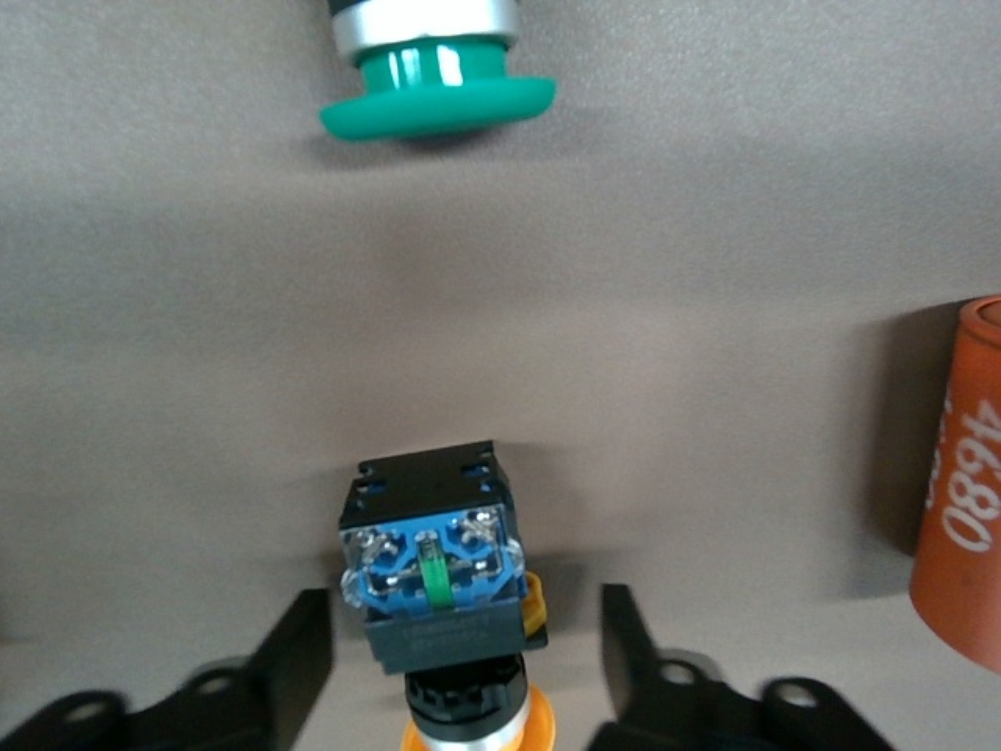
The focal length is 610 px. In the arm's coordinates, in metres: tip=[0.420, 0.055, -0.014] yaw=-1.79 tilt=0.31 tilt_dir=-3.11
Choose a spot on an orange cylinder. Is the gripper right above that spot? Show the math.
Orange cylinder: pixel (957, 567)
Spot straight below the gripper: (467, 611)
Error right in the image ≈ 0.116 m
Error up in the image ≈ 0.024 m
Image right, in the arm's axes = (cos(yaw), sin(yaw)) = (cos(-1.79), sin(-1.79)) = (-0.217, -0.976)
Image up, in the arm's axes = (-sin(yaw), cos(yaw)) = (0.976, -0.217)
Move = error right * image right + error up * image up = 0.116 * (-0.217, -0.976) + 0.024 * (0.976, -0.217) = (-0.002, -0.118) m
Goal = tip + move = (0.420, 0.055) + (-0.002, -0.118) = (0.418, -0.063) m
Length of the move = sqrt((-0.002)^2 + (-0.118)^2) = 0.118 m
Lined up (within 0.02 m)? 0.118 >= 0.02, so no
